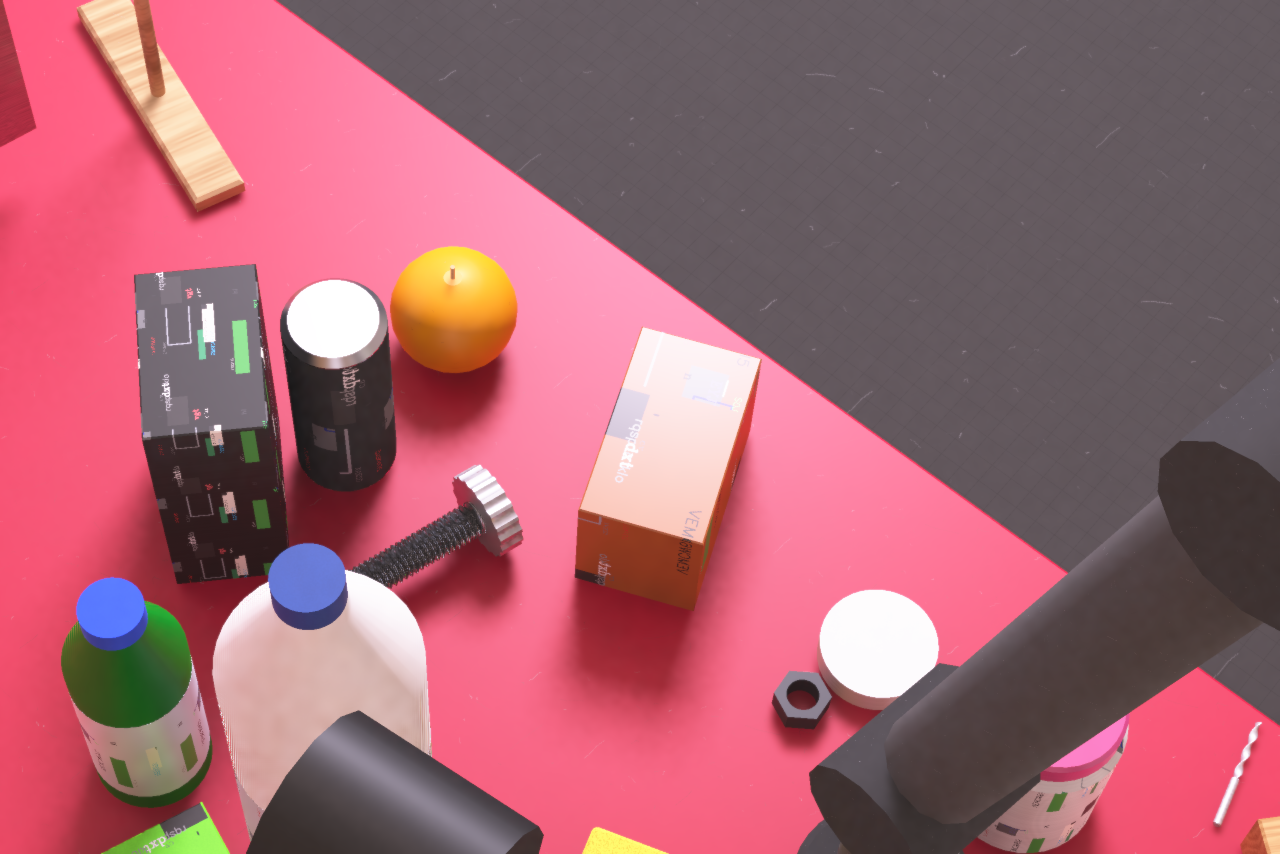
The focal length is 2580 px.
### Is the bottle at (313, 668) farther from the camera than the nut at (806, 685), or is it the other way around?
the nut

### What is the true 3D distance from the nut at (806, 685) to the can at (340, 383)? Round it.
0.3 meters

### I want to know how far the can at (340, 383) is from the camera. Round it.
1.3 meters

